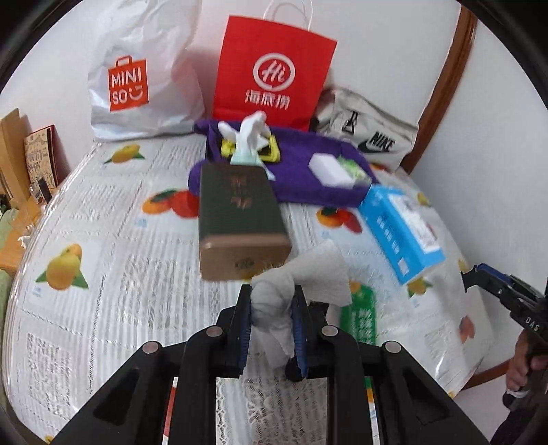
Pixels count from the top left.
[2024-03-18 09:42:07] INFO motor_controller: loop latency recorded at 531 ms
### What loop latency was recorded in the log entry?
The recorded loop latency was 531 ms.

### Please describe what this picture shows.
The picture shows a table with a patterned, fruit-printed covering, on which boxes, crumpled white tissue and several bags have been placed, with black gripper parts visible in the foreground.

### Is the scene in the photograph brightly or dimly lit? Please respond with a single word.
Brightly

### Can you tell how far the spot at pixel (x=121, y=342) is from the camera, in centimeters?
13.8 cm.

